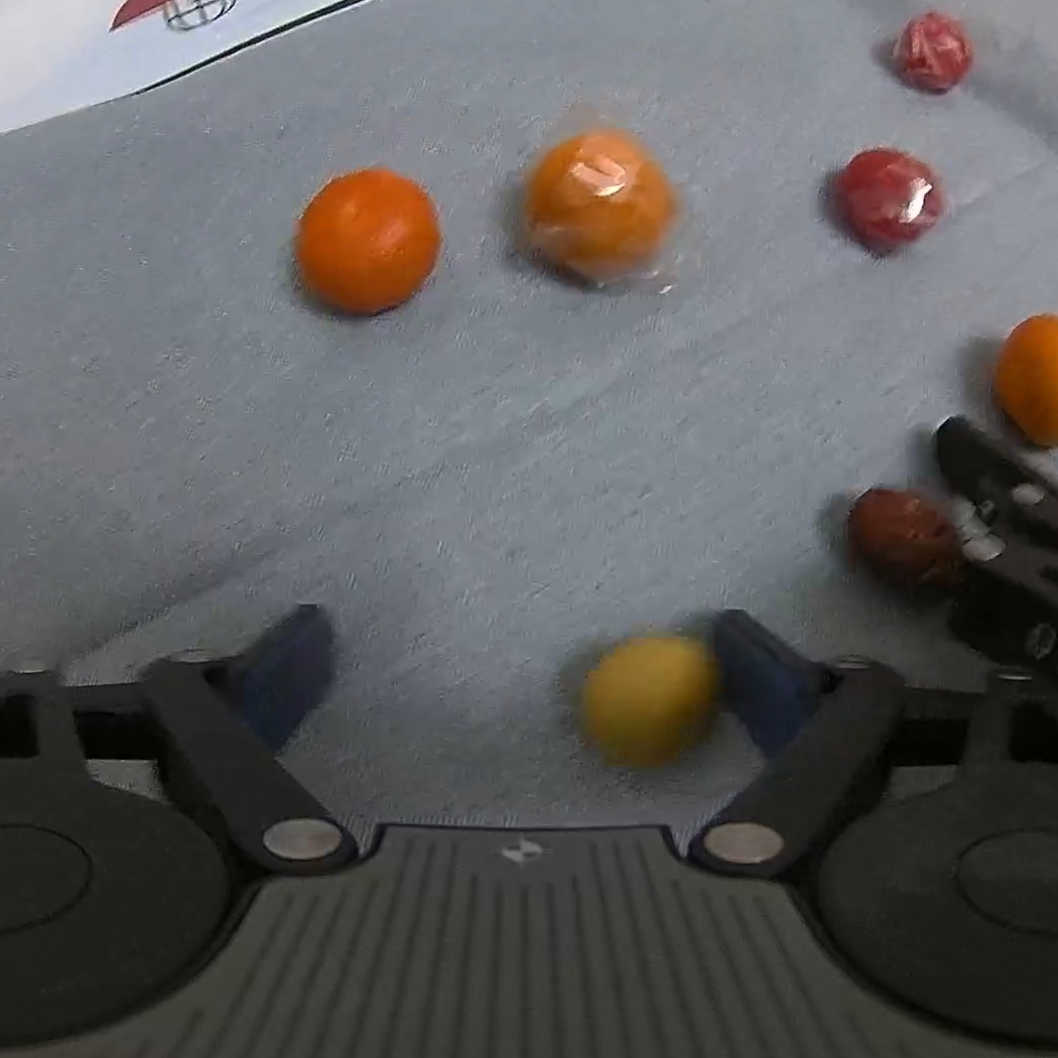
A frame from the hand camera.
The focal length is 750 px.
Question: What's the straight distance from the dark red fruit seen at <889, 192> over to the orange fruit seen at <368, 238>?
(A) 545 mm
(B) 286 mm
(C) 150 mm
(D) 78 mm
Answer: C

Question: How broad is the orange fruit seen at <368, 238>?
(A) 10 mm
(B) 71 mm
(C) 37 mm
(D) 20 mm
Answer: C

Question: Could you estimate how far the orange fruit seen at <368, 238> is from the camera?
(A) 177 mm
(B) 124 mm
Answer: A

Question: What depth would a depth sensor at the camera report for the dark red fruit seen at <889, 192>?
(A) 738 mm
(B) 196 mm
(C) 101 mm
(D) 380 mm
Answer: B

